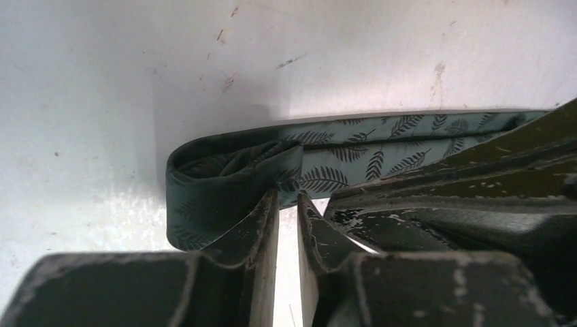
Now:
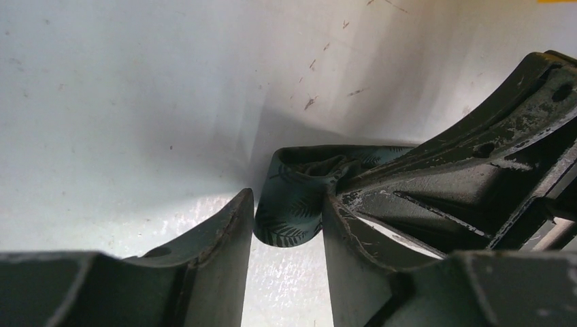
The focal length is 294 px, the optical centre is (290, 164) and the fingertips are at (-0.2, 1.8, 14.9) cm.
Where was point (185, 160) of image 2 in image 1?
[79, 165]
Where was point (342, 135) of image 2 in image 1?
[282, 114]
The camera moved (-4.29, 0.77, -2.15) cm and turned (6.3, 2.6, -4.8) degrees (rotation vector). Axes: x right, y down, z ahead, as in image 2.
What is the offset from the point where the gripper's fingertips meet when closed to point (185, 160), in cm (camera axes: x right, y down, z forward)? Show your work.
Same point in image 1: (79, 165)
Lens distortion: small
Corrected for the turn = (79, 165) rotated by (-6.3, -2.6, 4.8) degrees = (57, 179)
Shift in x = 57 - 185 = -128 px
Pixels from centre = 57 - 290 = -233 px
Depth = (focal length × move right - pixels from centre × move ahead) / shift = (294 × (-4.29) - (-233) × (-2.15)) / (-128) = (-1261.26 - 500.95) / (-128) = -1762.21 / (-128) = 13.8 cm
Right of the camera = (x - centre x) × depth / focal length = (185 - 290) × 13.8 / 294 = -4.9 cm
Down from the camera = (y - centre y) × depth / focal length = (160 - 164) × 13.8 / 294 = -0.2 cm
Offset = (right, down, depth) - fingertips = (-4.9, -0.2, 13.8) - (-0.2, 1.8, 14.9) = (-4.7, -2.0, -1.1) cm
Would the fingertips close on that exact spot? no
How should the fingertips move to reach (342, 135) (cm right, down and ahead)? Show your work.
Same point in image 1: (282, 114)
Lens distortion: small
Corrected for the turn = (282, 114) rotated by (-6.3, -2.6, 4.8) degrees = (272, 146)
Shift in x = 272 - 342 = -70 px
Pixels from centre = 272 - 290 = -18 px
Depth = (focal length × move right - pixels from centre × move ahead) / shift = (294 × (-4.29) - (-18) × (-2.15)) / (-70) = (-1261.26 - 38.7) / (-70) = -1299.96 / (-70) = 18.6 cm
Right of the camera = (x - centre x) × depth / focal length = (342 - 290) × 18.6 / 294 = 3.3 cm
Down from the camera = (y - centre y) × depth / focal length = (135 - 164) × 18.6 / 294 = -1.8 cm
Offset = (right, down, depth) - fingertips = (3.3, -1.8, 18.6) - (-0.2, 1.8, 14.9) = (3.5, -3.6, 3.7) cm
Would the fingertips close on that exact spot? no
